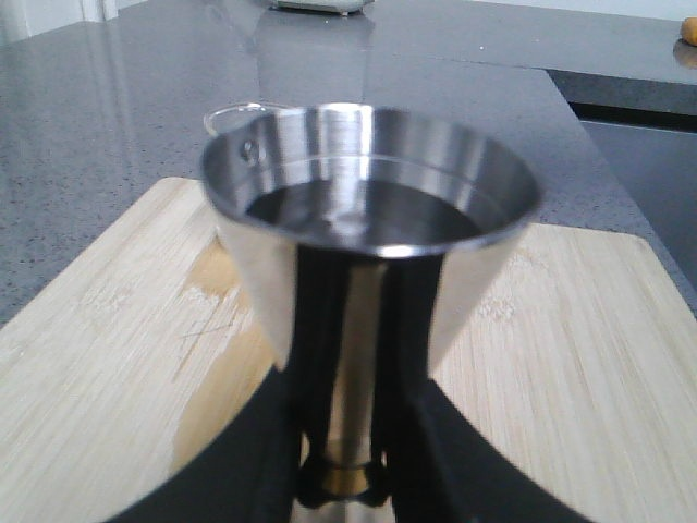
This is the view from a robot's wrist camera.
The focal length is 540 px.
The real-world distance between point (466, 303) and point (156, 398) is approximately 142 millimeters.
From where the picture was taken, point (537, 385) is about 198 millimeters away.
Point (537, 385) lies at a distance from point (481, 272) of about 153 millimeters.
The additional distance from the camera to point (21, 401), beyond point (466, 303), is 104 millimeters.
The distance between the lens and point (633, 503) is 160 millimeters.
